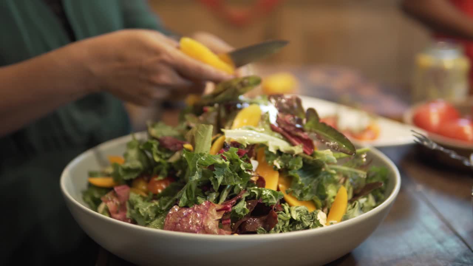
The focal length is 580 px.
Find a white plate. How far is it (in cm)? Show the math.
Location: (353, 114)
Edges: (299, 96), (413, 142)
Span in the image = √((413 - 299)² + (142 - 96)²) = 123 px
Real span ≈ 17.1 cm
Depth = focal length · real span / span in the image = 580 · 17.1 / 123 = 80.6 cm
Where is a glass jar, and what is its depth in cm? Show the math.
Location: (441, 72)
Edges: (415, 102), (459, 45)
Span in the image = √((459 - 415)² + (102 - 45)²) = 72 px
Real span ≈ 12.5 cm
Depth = focal length · real span / span in the image = 580 · 12.5 / 72 = 100.7 cm
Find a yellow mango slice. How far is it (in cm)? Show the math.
Location: (203, 54)
Edges: (180, 40), (233, 72)
Span in the image = √((233 - 180)² + (72 - 40)²) = 62 px
Real span ≈ 6.6 cm
Depth = focal length · real span / span in the image = 580 · 6.6 / 62 = 61.7 cm
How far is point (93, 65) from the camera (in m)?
0.60
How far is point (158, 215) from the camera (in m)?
0.53
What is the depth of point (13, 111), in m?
0.62
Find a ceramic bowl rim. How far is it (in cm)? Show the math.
Location: (225, 238)
Edges: (64, 195), (383, 210)
Span in the image = √((383 - 64)² + (210 - 195)²) = 319 px
Real span ≈ 27.2 cm
Depth = focal length · real span / span in the image = 580 · 27.2 / 319 = 49.5 cm
